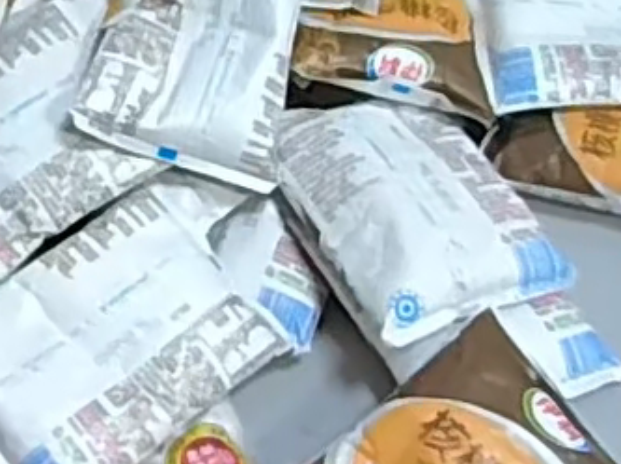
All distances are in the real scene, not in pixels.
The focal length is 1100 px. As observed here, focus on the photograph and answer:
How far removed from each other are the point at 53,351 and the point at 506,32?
26.1 centimetres

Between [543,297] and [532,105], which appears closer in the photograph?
[543,297]

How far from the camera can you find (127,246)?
45.2 cm

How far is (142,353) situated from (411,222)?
0.12 metres

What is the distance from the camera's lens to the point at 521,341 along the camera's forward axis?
45.1cm

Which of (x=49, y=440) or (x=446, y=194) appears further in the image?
(x=446, y=194)

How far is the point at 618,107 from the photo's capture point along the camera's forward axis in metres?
0.53

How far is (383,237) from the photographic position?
1.482ft

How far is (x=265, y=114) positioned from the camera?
18.42 inches

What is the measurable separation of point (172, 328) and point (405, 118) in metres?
0.15

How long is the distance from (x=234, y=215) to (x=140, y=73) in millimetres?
76

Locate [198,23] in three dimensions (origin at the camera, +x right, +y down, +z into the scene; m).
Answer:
(-0.049, -0.092, 0.482)

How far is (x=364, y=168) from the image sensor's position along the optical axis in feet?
1.55

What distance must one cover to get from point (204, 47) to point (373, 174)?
0.301 ft

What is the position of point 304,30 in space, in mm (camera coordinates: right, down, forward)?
(-3, -90, 492)

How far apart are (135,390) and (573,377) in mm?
181

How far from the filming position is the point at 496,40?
530mm

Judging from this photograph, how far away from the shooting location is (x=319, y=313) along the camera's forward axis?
1.564 ft

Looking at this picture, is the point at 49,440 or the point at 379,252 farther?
the point at 379,252

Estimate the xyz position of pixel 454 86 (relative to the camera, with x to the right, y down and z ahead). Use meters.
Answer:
(0.065, -0.066, 0.501)

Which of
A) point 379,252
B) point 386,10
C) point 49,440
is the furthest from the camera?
point 386,10

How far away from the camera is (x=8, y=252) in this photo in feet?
1.46

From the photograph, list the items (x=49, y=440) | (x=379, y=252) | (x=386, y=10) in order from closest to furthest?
1. (x=49, y=440)
2. (x=379, y=252)
3. (x=386, y=10)
